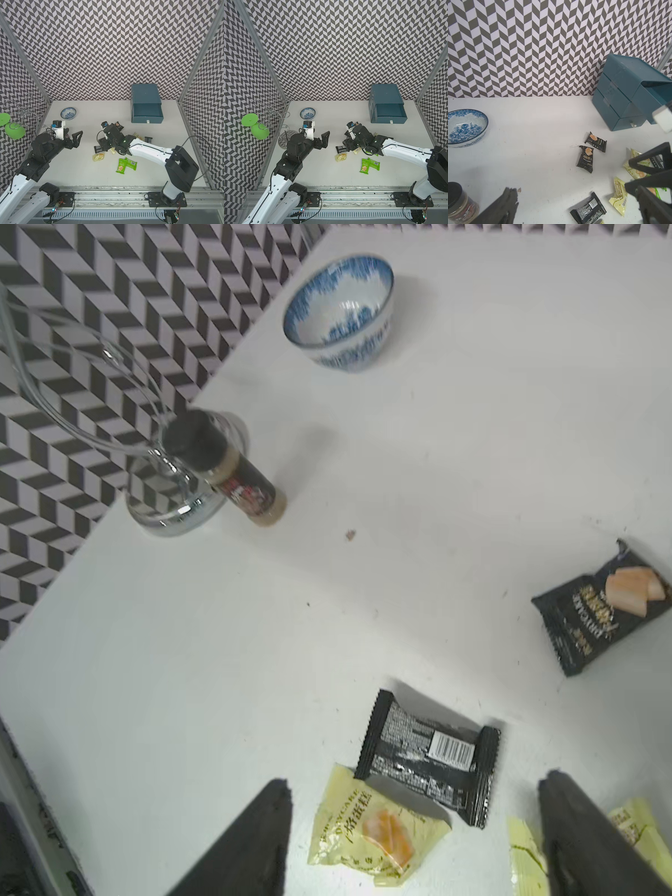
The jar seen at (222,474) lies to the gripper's left.
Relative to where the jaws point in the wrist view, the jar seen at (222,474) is 1.3 centimeters up.
